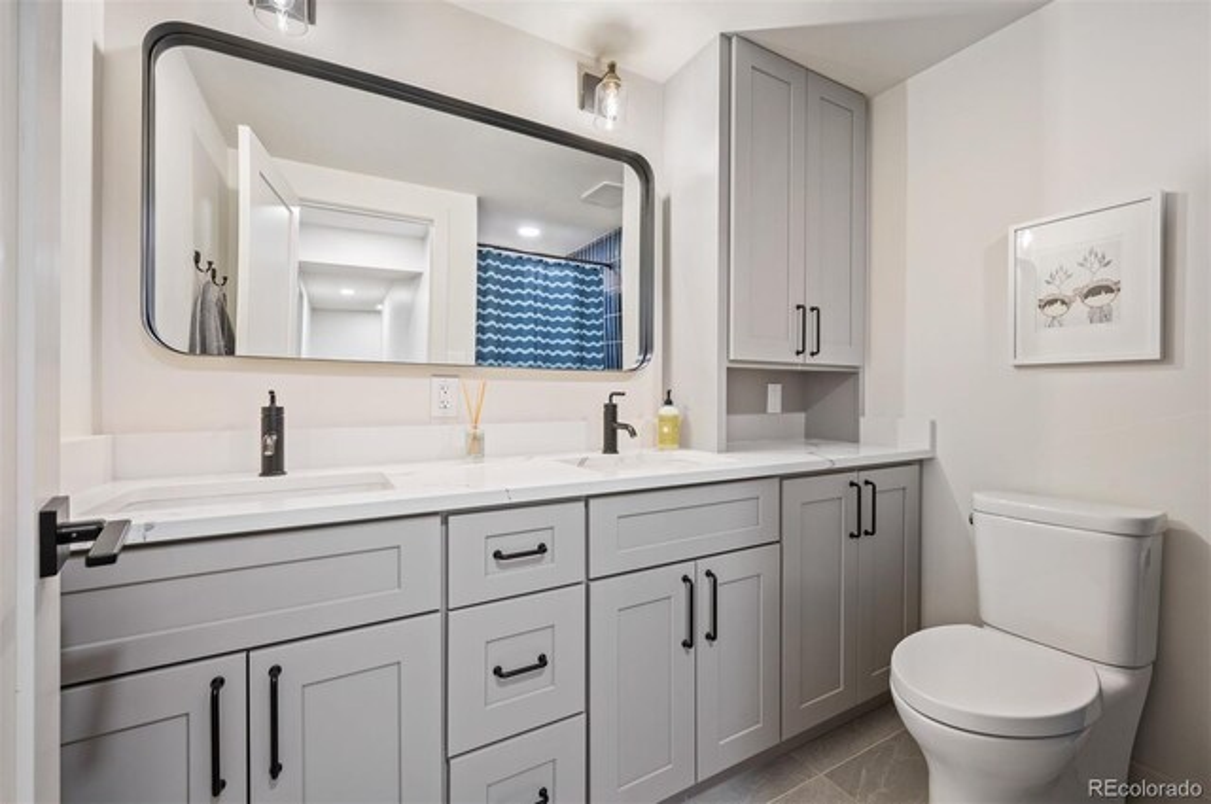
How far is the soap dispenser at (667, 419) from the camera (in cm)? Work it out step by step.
Opposite edges: (669, 389), (669, 450)
Real size: about 22.1 cm
Size in the image = 450 - 389 = 61 px
Focal length: about 550 px
Distance = focal length * real size / size in the image = 550 * 22.1 / 61 = 199.3 cm
